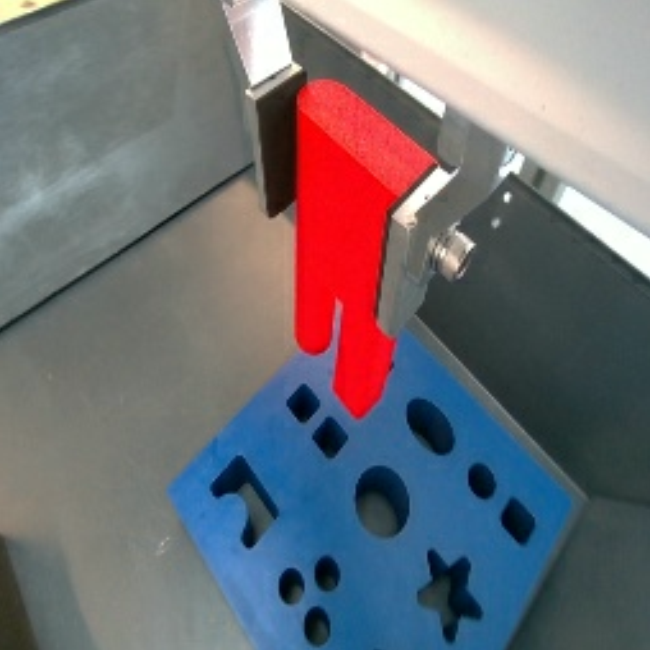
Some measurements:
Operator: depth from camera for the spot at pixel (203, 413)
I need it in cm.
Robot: 39.2 centimeters
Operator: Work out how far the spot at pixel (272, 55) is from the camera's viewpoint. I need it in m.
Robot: 0.128 meters
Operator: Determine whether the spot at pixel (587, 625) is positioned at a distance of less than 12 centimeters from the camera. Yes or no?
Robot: No
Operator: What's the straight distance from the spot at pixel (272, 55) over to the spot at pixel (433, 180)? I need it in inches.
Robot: 2.4 inches
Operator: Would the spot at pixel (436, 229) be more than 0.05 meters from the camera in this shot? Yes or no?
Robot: Yes
